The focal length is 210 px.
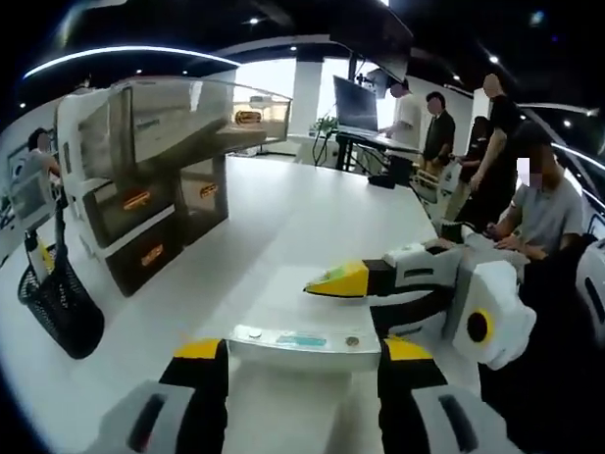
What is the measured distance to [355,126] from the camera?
77.2cm

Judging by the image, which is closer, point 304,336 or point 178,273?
point 304,336

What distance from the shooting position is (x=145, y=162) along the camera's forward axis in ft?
0.28

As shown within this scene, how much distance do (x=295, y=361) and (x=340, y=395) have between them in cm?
7.3

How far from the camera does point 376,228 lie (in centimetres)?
36.3

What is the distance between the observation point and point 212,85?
0.351 feet

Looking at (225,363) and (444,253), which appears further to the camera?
(444,253)

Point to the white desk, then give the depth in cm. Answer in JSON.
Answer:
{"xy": [309, 215], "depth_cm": 38.3}

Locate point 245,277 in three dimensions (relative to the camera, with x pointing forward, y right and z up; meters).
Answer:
(0.229, -0.066, -0.059)

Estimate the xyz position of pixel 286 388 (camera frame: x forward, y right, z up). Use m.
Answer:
(0.124, -0.012, -0.124)

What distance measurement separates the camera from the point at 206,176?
0.874 ft

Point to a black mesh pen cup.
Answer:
(59, 308)

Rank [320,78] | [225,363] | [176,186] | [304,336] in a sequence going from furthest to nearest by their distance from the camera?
[320,78]
[176,186]
[304,336]
[225,363]

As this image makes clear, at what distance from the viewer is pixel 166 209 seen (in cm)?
20.8

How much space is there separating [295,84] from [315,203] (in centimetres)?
479.7

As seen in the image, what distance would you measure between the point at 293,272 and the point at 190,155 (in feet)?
0.57

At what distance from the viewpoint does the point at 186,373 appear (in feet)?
0.20

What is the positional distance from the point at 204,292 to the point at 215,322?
0.04 m

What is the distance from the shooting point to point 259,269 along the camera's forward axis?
244mm

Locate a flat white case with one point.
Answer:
(293,323)
